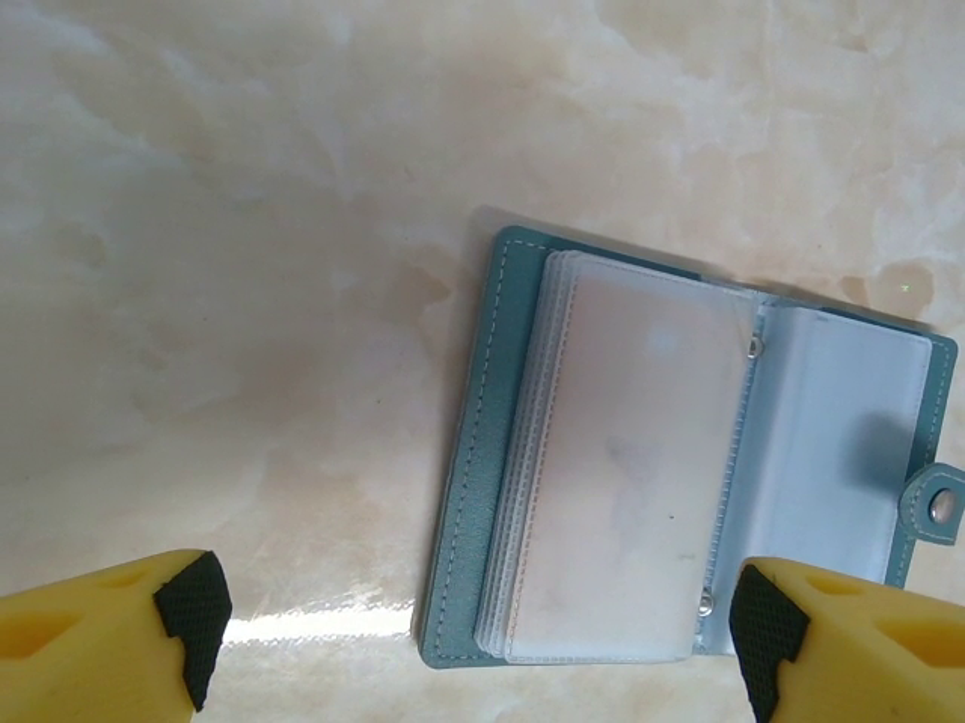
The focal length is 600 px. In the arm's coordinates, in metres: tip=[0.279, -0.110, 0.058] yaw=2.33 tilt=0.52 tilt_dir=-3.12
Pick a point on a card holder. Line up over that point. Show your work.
Card holder: pixel (668, 425)
Spot straight below the gripper: (403, 499)
Gap right in the picture ≈ 0.062 m
Gap up in the picture ≈ 0.016 m
Picture right, in the arm's axes = (cos(yaw), sin(yaw)) = (cos(2.33), sin(2.33)) = (-0.688, 0.725)
Picture up, in the arm's axes = (-sin(yaw), cos(yaw)) = (-0.725, -0.688)
Move = gap right * picture right + gap up * picture up = 0.062 * (-0.688, 0.725) + 0.016 * (-0.725, -0.688) = (-0.054, 0.034) m
New position = tip + move = (0.279, -0.110) + (-0.054, 0.034) = (0.225, -0.076) m
Distance to move = sqrt((-0.054)^2 + 0.034^2) = 0.064 m
Lined up already (within 0.02 m)? 0.064 >= 0.02, so no
